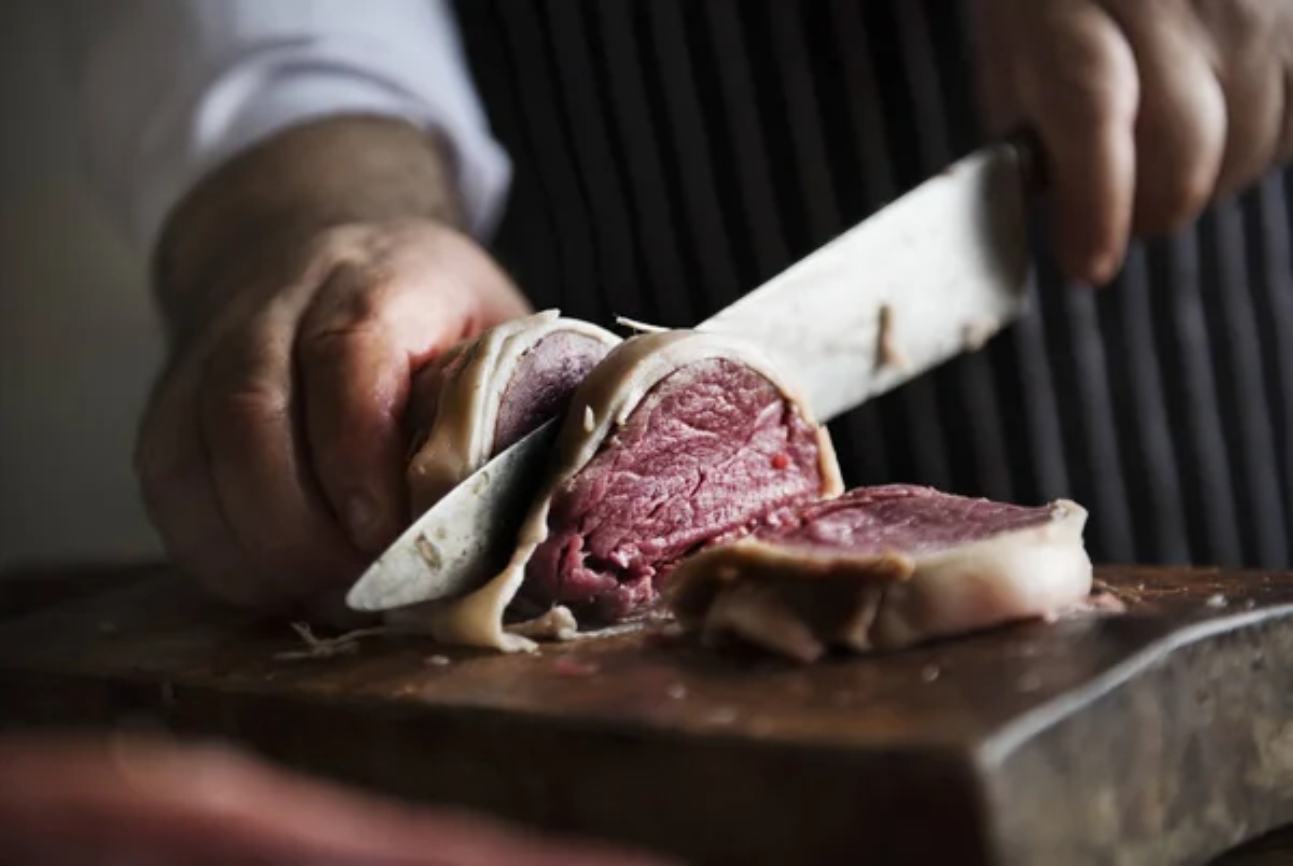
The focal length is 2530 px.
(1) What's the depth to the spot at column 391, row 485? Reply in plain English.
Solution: The range from the camera to the spot at column 391, row 485 is 23.5 inches.
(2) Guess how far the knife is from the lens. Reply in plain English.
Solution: Measured from the camera, the knife is 25.0 inches away.
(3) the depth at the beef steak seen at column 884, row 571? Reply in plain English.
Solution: The beef steak seen at column 884, row 571 has a depth from the camera of 20.6 inches.
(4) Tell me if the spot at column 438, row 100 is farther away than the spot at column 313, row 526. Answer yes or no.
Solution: Yes
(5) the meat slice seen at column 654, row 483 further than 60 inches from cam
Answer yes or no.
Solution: No
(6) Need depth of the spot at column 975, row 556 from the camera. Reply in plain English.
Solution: The depth of the spot at column 975, row 556 is 20.7 inches.
